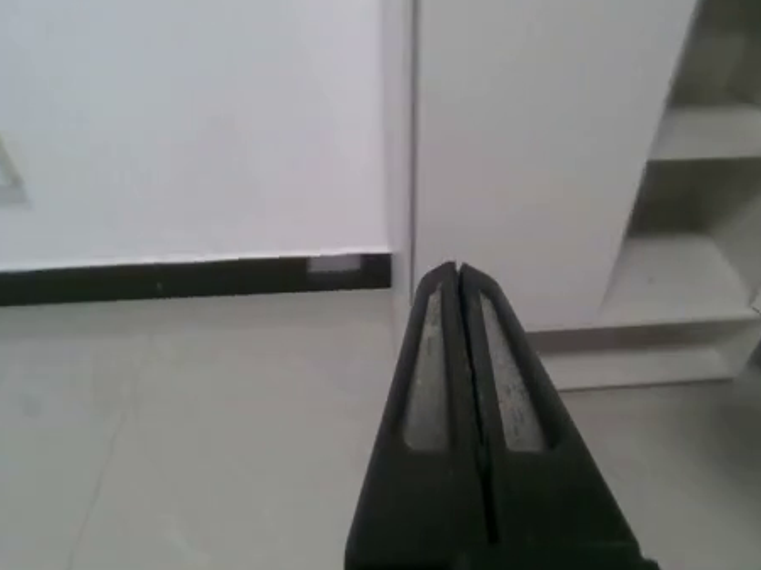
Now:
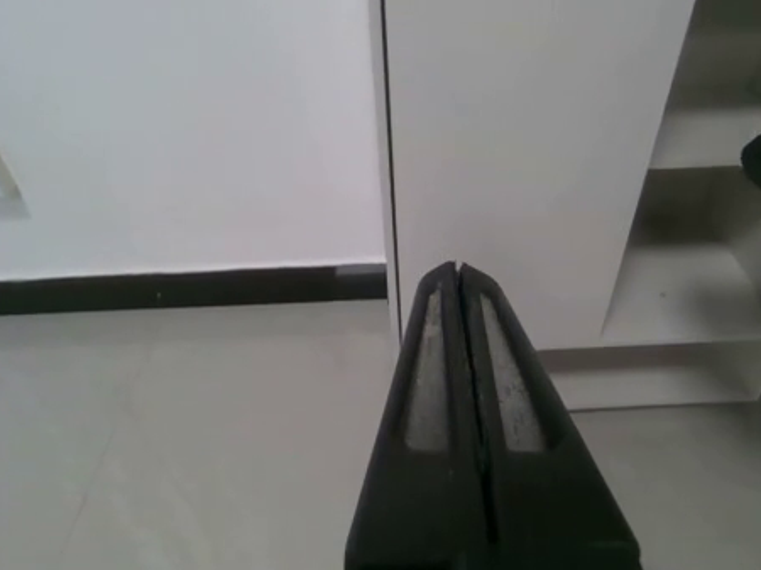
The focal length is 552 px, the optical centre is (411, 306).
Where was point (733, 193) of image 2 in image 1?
[718, 185]
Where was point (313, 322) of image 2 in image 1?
[316, 309]
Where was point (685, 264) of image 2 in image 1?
[671, 251]
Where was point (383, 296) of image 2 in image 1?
[385, 286]
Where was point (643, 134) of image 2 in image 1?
[645, 130]
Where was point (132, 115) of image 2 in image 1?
[140, 106]
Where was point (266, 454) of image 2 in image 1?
[279, 436]
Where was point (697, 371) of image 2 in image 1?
[681, 351]
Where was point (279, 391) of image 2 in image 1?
[288, 376]
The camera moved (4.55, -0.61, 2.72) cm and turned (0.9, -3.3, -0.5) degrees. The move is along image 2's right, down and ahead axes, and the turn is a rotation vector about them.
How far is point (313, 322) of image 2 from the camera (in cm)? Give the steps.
Same point in image 1: (316, 309)
Lens distortion: small
With the camera's turn undone = (316, 309) rotated by (-0.9, 3.3, 0.5) degrees = (348, 317)
Shift in x = 348 − 313 = 35 px
Pixels from centre = 348 − 411 = -63 px
Depth = (focal length × move right − pixels from centre × move ahead) ÷ shift = (552 × 4.55 − (-63) × 2.72) ÷ 35 = (2511.6 − (-171.36)) ÷ 35 = 2682.96 ÷ 35 = 76.7 cm
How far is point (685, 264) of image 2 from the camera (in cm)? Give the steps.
Same point in image 1: (671, 251)
Lens distortion: small
With the camera's turn undone = (671, 251) rotated by (-0.9, 3.3, 0.5) degrees = (711, 261)
Shift in x = 711 − 685 = 26 px
Pixels from centre = 711 − 411 = 300 px
Depth = (focal length × move right − pixels from centre × move ahead) ÷ shift = (552 × 4.55 − 300 × 2.72) ÷ 26 = (2511.6 − 816) ÷ 26 = 1695.6 ÷ 26 = 65.2 cm
